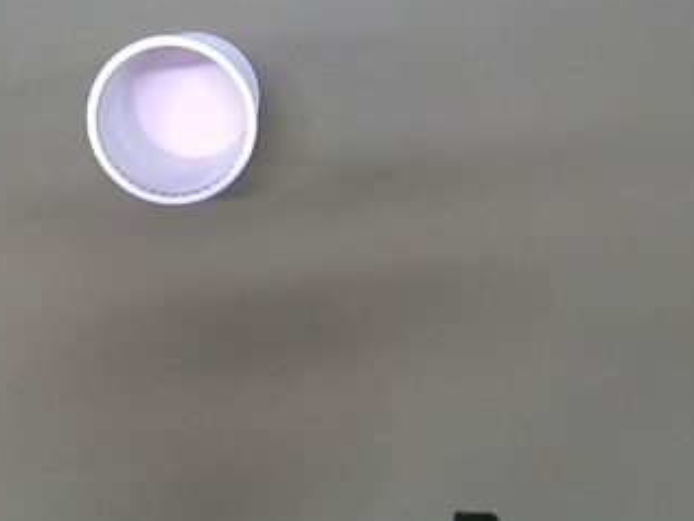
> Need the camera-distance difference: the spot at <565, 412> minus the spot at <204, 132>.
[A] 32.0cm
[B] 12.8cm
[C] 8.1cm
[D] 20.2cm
C
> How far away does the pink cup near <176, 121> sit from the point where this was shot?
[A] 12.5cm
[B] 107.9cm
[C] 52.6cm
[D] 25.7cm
C
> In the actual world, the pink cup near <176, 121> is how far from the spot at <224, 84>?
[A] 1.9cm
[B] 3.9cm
B
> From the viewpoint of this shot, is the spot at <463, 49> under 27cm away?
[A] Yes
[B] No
B
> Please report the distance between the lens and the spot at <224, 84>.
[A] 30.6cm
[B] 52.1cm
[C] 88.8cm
B
